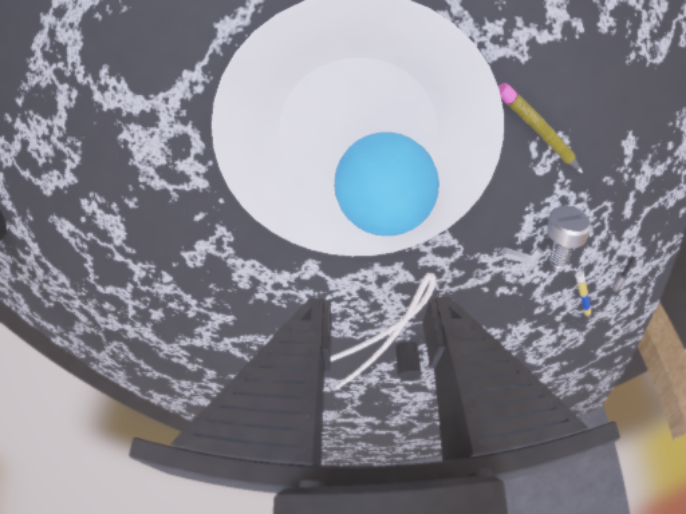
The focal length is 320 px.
the bolt near (567, 233) vs the cylinder near (407, 360) nearer: bolt
range the ball near (386, 184) to the pen near (537, 125) (centimetres): 12.2
the hex key near (523, 256) vs the plate near (345, 97) closest: plate
